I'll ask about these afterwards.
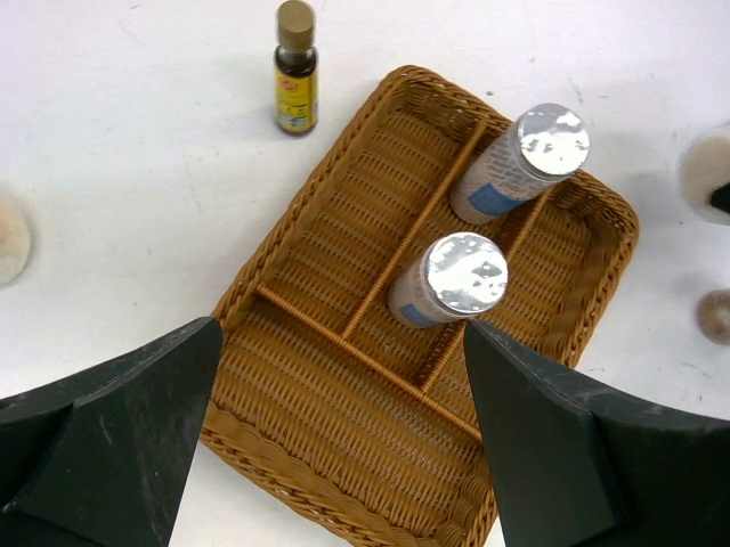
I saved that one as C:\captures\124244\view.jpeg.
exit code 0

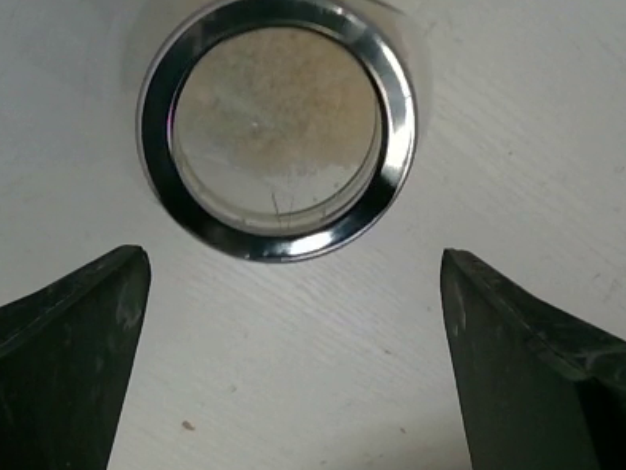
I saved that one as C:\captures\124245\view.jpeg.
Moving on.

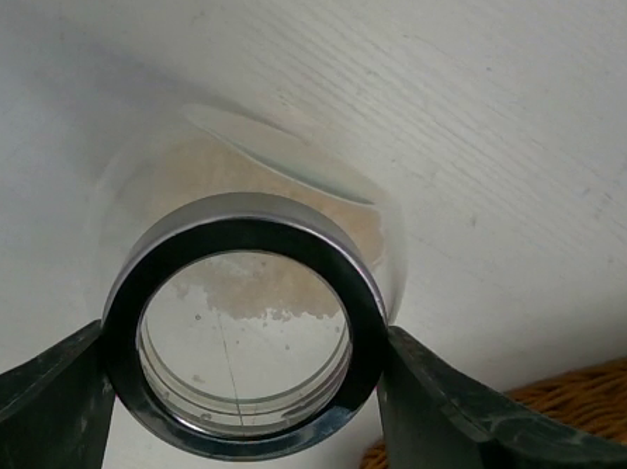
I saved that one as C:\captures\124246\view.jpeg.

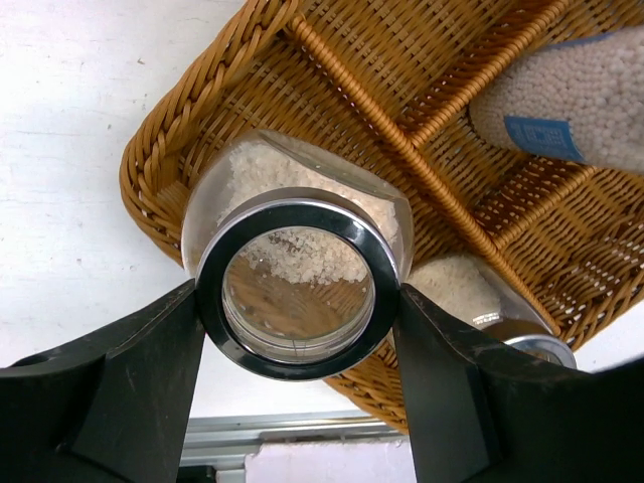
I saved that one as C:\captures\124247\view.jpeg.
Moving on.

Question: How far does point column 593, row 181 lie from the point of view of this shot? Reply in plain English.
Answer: Roughly 11.4 inches from the viewpoint.

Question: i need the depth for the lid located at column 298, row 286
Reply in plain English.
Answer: Roughly 5.8 inches.

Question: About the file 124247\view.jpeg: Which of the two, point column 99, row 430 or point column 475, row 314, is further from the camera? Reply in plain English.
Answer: That would be point column 475, row 314.

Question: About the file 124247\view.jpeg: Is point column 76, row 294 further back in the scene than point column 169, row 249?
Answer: yes

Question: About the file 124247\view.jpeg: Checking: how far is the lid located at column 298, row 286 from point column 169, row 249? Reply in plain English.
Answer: Best guess: 3.7 inches.

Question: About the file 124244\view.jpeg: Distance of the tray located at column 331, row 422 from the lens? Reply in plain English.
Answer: Maybe 16.6 inches.

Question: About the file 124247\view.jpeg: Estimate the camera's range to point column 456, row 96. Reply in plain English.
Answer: Point column 456, row 96 sits about 8.1 inches away.

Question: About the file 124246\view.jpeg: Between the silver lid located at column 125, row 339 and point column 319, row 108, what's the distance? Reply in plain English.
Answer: Straight line: 5.8 inches.

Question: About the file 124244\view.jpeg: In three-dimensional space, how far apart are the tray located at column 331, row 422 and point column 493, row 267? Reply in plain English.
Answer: Close to 8.6 inches.

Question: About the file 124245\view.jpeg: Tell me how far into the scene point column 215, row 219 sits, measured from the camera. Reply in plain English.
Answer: Roughly 6.1 inches from the viewpoint.

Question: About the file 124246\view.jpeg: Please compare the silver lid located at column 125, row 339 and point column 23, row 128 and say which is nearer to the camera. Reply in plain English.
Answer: the silver lid located at column 125, row 339

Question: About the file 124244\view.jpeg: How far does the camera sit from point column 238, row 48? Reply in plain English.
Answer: It's 19.0 inches away.

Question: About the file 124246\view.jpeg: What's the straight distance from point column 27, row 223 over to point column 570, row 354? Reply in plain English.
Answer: Approximately 11.2 inches.

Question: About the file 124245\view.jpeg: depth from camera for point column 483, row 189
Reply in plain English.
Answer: Roughly 10.8 inches from the viewpoint.

